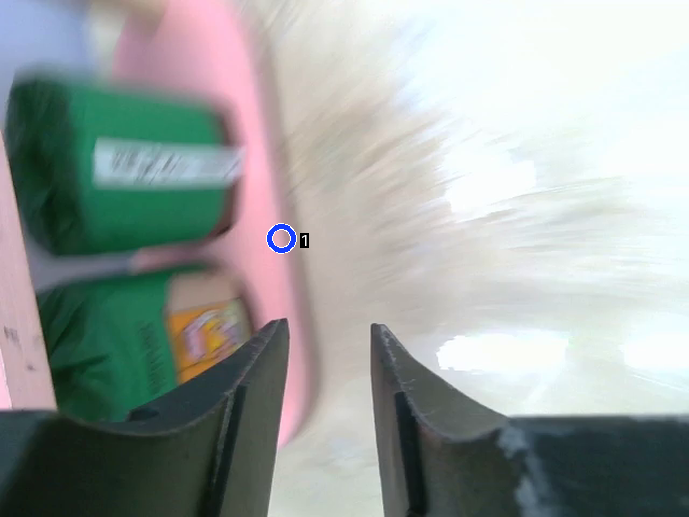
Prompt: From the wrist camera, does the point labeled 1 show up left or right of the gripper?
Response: Left

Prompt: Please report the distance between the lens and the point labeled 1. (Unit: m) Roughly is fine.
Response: 0.31 m

